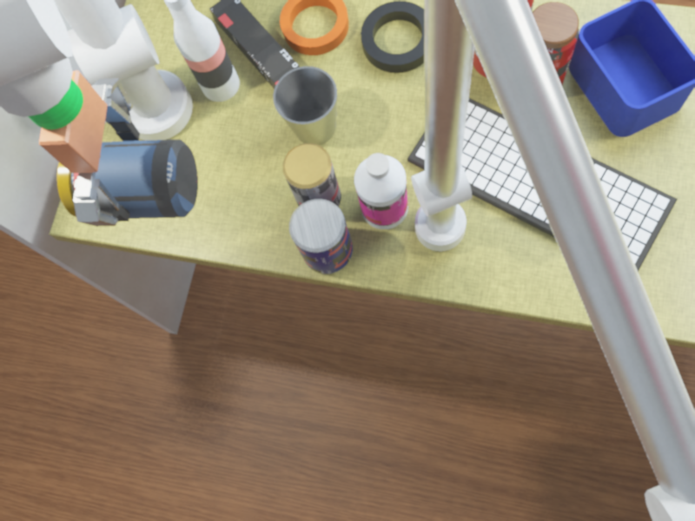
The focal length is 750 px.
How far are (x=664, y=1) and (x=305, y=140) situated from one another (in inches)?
53.16

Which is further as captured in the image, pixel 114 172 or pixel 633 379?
pixel 114 172

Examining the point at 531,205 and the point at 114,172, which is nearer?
the point at 114,172

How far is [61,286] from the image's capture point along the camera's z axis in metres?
1.927

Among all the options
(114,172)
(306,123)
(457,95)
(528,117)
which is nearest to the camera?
(528,117)

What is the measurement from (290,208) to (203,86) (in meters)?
0.233

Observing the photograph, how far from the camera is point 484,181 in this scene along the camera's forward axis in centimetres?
107.2

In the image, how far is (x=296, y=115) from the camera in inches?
44.90

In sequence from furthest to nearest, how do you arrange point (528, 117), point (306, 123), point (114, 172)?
point (306, 123), point (114, 172), point (528, 117)

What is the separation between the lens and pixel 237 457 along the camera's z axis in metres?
1.752

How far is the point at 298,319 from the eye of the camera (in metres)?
1.834

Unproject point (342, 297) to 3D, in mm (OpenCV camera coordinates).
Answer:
(-12, 91, 1839)

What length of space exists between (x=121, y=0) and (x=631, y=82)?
874 millimetres

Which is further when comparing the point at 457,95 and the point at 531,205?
the point at 531,205

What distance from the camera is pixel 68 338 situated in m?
1.884

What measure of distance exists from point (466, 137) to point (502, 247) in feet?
0.564

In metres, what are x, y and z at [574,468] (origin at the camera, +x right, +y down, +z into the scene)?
(0.504, 0.462, 1.665)

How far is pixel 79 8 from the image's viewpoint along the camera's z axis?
917mm

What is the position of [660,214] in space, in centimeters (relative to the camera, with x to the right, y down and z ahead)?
(43.0, -6.4, 103.0)

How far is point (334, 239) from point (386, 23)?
415 millimetres

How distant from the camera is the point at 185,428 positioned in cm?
178.5

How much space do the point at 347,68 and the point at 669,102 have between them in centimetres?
47.2

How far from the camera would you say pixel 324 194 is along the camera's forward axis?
102.2 cm
